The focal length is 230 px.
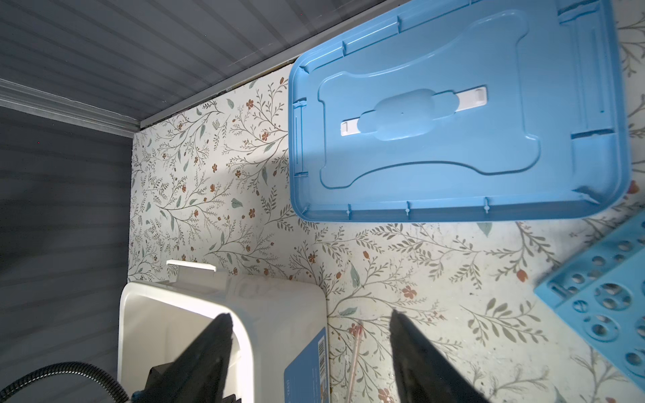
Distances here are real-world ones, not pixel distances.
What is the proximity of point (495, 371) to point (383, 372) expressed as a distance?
0.118 m

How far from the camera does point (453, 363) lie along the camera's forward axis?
0.803ft

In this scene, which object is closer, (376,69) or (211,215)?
(376,69)

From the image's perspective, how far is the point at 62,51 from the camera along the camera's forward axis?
41.5 centimetres

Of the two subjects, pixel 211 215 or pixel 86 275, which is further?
pixel 86 275

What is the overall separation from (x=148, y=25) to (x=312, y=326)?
49.1 centimetres

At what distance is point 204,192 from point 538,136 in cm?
52.9

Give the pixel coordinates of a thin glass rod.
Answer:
(355, 352)

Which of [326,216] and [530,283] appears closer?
[530,283]

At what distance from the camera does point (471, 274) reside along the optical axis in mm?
241

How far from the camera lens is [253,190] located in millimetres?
416

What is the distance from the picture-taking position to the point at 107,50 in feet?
1.364

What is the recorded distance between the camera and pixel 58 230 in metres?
0.576

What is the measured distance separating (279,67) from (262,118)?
0.093 meters

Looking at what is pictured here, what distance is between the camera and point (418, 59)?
0.274 meters

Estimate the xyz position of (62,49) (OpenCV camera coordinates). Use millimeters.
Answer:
(-451, -250, 410)

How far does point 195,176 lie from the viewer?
1.684 ft

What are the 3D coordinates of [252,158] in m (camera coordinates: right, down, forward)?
(-0.110, -0.067, 0.423)
